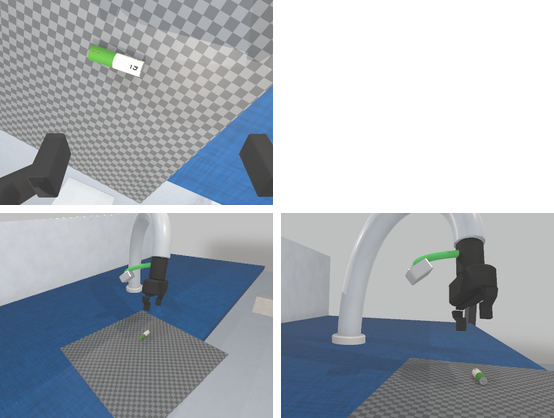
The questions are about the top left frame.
distance camera the battery at (116, 60)
A. 31.2 centimetres
B. 10.8 centimetres
C. 6.3 centimetres
D. 18.3 centimetres
Answer:
D. 18.3 centimetres
If you measured from the camera, would point (228, 87) or point (115, 111) be closer?
A. point (228, 87)
B. point (115, 111)
Answer:
A. point (228, 87)
How far are the battery at (116, 60) and point (63, 195) from each other?
A. 45.9 centimetres
B. 80.0 centimetres
C. 243.0 centimetres
D. 139.4 centimetres
Answer:
C. 243.0 centimetres
